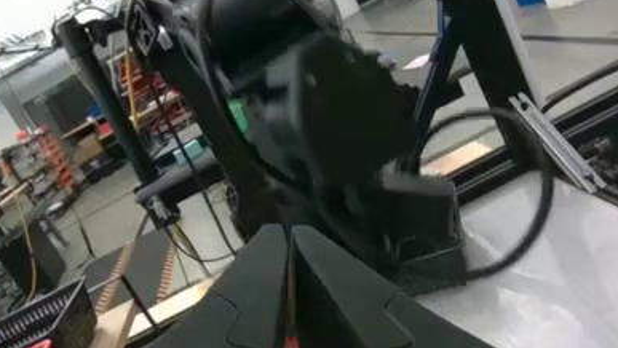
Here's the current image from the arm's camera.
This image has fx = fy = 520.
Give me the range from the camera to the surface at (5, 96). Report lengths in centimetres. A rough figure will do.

Approx. 467 centimetres.

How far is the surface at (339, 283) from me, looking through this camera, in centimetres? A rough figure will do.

Approx. 8 centimetres.

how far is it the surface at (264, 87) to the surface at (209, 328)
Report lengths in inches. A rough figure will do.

Approx. 9 inches.

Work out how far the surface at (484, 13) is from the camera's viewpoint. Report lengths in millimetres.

Approx. 682 millimetres.

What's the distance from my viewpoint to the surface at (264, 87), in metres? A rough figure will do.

Approx. 0.29 metres.

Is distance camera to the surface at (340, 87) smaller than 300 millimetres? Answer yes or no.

Yes.

